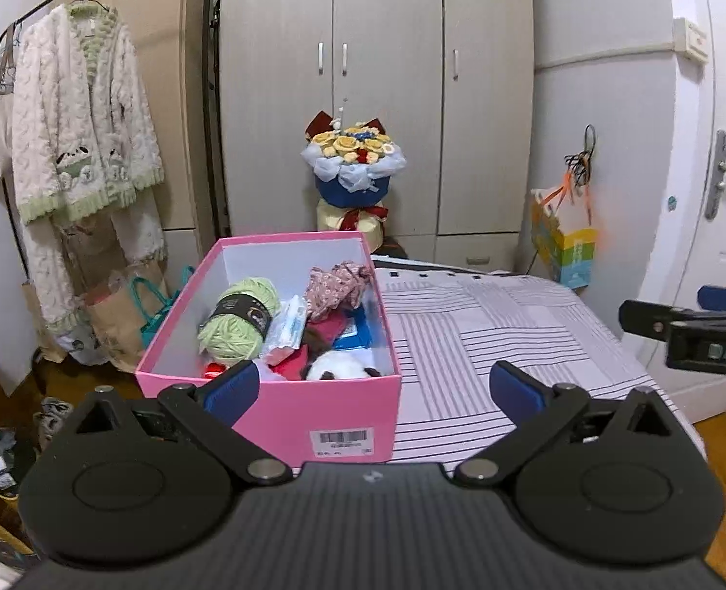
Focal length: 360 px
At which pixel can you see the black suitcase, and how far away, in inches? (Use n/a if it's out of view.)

n/a

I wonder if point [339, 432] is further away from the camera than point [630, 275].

No.

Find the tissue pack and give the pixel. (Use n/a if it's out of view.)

[289, 327]

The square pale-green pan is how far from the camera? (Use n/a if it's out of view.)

n/a

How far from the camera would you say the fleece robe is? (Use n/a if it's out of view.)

Around 26.7 inches.

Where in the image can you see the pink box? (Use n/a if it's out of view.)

[289, 417]

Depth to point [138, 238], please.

Around 44.2 inches.

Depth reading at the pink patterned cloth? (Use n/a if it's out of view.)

Around 15.4 inches.

